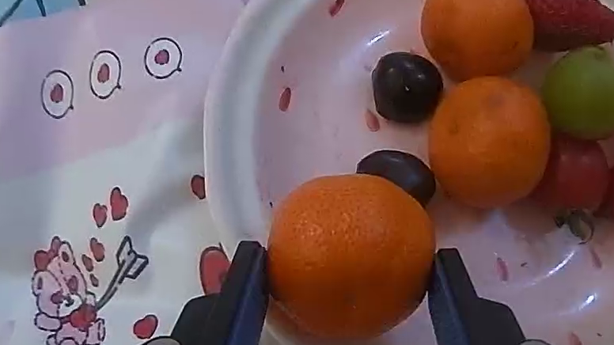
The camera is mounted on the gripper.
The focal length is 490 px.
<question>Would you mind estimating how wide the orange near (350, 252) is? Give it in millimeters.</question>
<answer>40 mm</answer>
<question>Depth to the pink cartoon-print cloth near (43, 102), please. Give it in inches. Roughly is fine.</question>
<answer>6 in</answer>
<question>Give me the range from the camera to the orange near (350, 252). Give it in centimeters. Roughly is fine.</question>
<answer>11 cm</answer>
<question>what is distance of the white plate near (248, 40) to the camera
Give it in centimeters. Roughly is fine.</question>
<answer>17 cm</answer>
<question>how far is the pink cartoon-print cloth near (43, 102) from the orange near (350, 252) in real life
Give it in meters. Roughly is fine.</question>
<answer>0.13 m</answer>
